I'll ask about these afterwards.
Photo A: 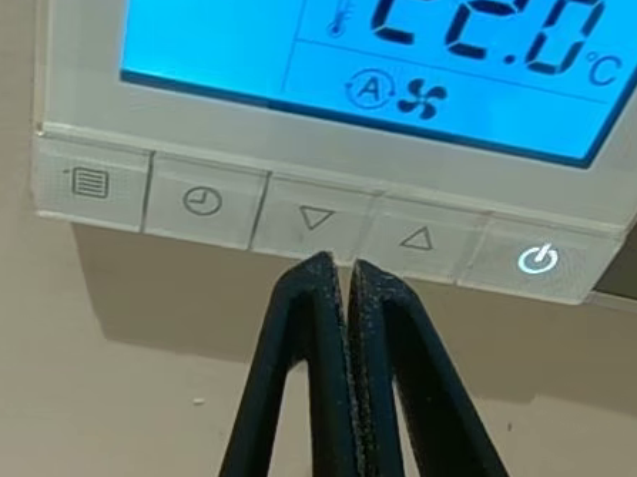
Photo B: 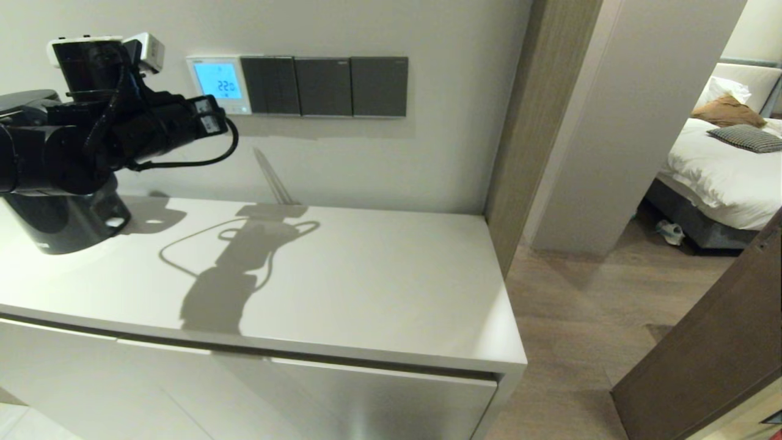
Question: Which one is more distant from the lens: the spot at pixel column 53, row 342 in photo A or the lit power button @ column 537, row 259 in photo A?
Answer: the spot at pixel column 53, row 342 in photo A

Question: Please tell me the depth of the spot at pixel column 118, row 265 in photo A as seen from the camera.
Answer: ~16.4 cm

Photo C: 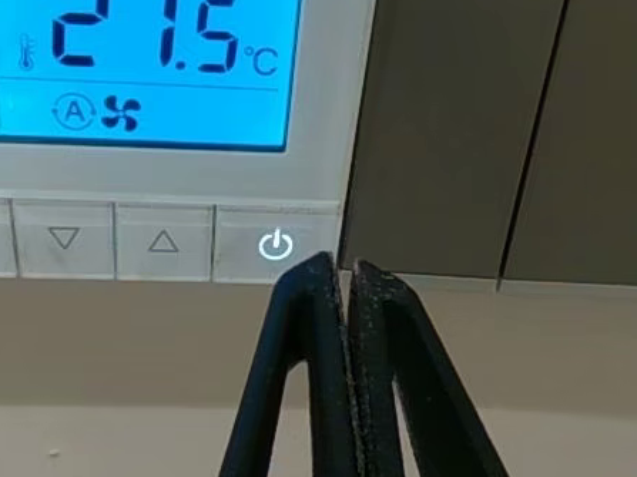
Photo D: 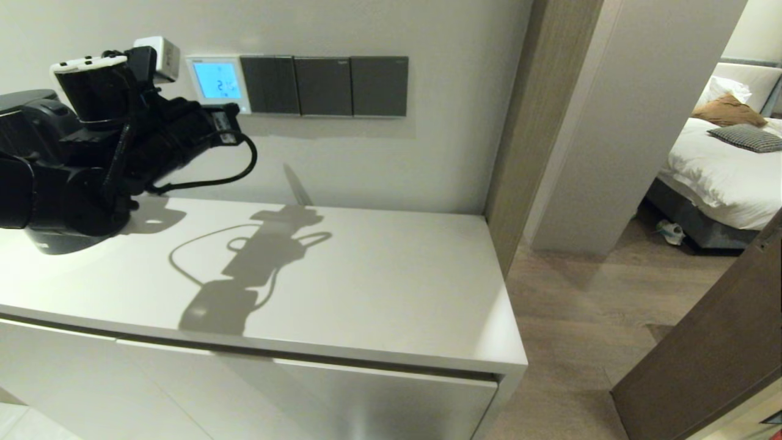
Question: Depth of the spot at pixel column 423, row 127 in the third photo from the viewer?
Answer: ~15.1 cm

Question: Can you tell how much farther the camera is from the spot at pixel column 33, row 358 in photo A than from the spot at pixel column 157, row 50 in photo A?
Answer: ~6.1 cm

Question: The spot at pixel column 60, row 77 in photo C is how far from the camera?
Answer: ~13.8 cm

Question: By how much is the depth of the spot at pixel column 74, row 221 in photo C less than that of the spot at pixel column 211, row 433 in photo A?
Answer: 4.8 cm

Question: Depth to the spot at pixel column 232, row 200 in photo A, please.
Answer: ~13.3 cm

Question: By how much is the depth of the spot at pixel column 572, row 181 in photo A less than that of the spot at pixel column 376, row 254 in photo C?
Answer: 2.9 cm

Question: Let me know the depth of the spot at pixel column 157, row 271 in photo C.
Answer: ~15.5 cm

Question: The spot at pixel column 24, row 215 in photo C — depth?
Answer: ~14.8 cm

